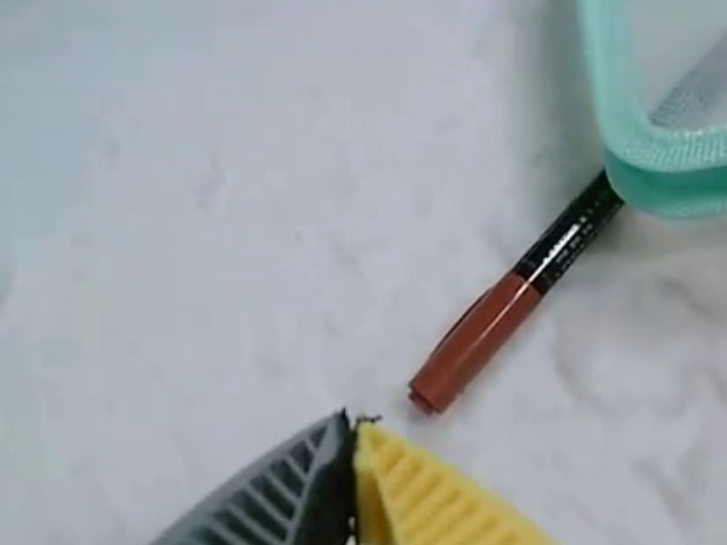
Operator: Estimate the distance between the camera and point [190, 495].
Robot: Approx. 8.2 inches.
Operator: Depth estimate for point [642, 0], please.
Robot: Approx. 9.5 inches.
Operator: how far is it point [540, 361] to point [134, 426]
Robot: Approx. 4.6 inches.
Operator: Is point [356, 100] more in the foreground than point [60, 120]?
Robot: Yes.
Operator: Depth ordering question: point [540, 361] in front of point [533, 170] relative to the camera?
Robot: Yes.
Operator: Give me the range from the camera to point [134, 426].
Robot: Approx. 9.0 inches.
Operator: What is the true 3D distance from point [356, 100] to point [642, 0]?
Robot: Approx. 3.7 inches.
Operator: What's the as-the-crow-flies distance from point [190, 495] to point [60, 120]?
Robot: Approx. 7.3 inches.
